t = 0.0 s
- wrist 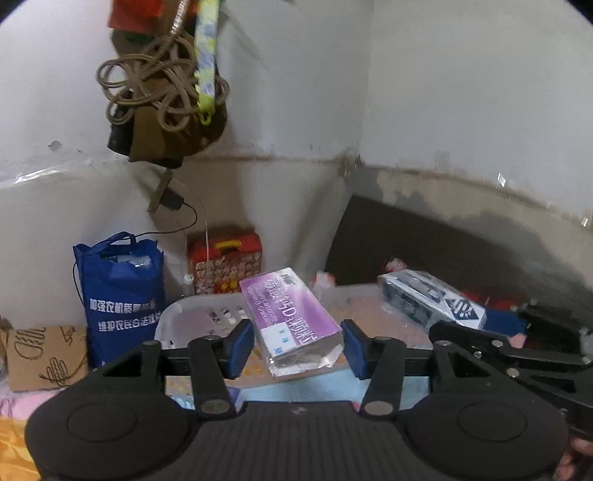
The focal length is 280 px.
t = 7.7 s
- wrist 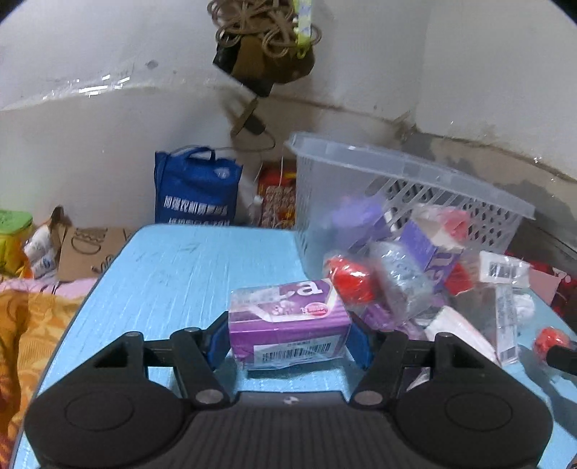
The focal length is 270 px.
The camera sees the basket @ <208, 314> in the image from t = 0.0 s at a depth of twenty-nine centimetres.
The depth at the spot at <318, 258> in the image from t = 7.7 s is twenty-four centimetres.
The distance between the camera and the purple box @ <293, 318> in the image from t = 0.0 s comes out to fourteen centimetres.
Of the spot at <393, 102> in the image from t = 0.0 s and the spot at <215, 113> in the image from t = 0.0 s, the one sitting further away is the spot at <393, 102> in the image from t = 0.0 s.
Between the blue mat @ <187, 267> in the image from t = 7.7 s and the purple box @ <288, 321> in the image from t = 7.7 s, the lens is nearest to the purple box.
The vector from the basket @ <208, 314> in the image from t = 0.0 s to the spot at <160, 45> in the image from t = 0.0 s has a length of fifty-six centimetres.
